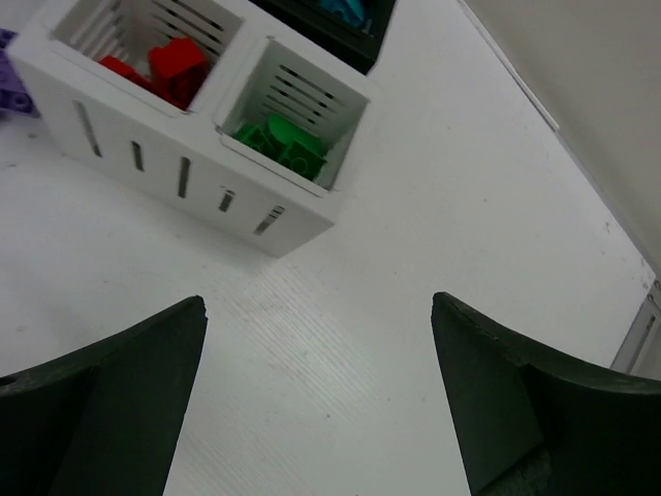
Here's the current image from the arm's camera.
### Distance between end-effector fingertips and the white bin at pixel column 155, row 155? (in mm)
163 millimeters

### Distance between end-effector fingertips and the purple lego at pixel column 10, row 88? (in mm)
297 millimeters

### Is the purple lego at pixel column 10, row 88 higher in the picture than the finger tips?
yes

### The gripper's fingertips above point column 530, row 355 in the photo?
yes

